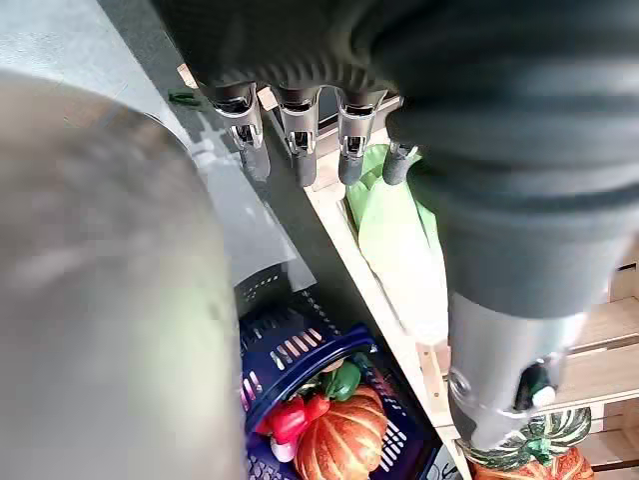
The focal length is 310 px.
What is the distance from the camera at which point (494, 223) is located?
2.38 inches

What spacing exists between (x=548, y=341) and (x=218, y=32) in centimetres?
10.8

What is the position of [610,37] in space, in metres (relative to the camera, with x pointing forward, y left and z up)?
(0.043, -0.040, 0.031)

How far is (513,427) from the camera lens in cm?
10.5

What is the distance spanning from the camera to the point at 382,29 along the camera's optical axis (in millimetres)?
57

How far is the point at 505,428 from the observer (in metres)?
0.11

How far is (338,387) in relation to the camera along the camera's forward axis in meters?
0.58

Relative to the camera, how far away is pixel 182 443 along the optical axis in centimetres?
10.1

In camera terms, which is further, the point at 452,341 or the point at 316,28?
the point at 452,341

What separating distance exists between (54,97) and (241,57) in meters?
0.08

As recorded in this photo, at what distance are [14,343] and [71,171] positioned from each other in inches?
2.82

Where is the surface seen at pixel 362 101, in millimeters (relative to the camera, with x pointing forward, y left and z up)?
(131, -15, 66)

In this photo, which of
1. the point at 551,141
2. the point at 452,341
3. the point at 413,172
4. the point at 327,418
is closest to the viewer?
the point at 551,141

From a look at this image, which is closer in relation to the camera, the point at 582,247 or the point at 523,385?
the point at 582,247

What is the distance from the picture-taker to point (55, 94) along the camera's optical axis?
0.11 m

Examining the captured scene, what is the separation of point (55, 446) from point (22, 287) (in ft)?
0.14

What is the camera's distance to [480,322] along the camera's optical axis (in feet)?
0.25

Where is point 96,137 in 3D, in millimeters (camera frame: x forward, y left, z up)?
(119, 88, 46)

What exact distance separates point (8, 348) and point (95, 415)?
0.093ft

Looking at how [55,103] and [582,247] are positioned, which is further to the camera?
[55,103]

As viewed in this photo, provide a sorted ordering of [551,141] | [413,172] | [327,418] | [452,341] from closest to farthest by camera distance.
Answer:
[551,141], [413,172], [452,341], [327,418]

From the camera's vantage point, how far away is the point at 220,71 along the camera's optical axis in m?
0.08

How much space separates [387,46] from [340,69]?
0.02 metres
